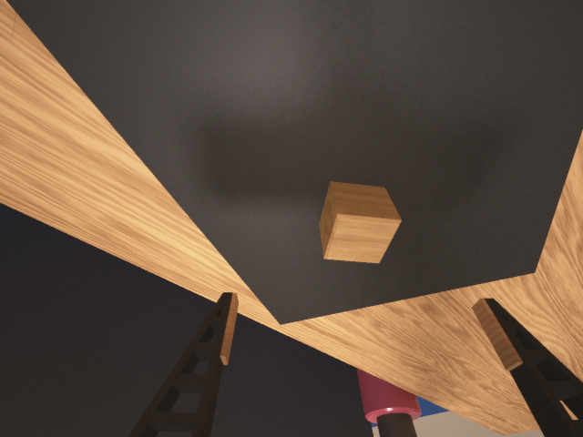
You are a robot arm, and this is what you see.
Only counting the approach direction, the block is forward of the fingertip plane by 3.5 cm.
Of the point at (284, 15) and the point at (316, 126), the one with less distance to the fingertips is the point at (316, 126).
Measured along the approach axis, the fingertips are short of the point at (349, 252) by 3.4 cm.
Measured sideways from the fingers, the position of the block is 0.4 cm right.
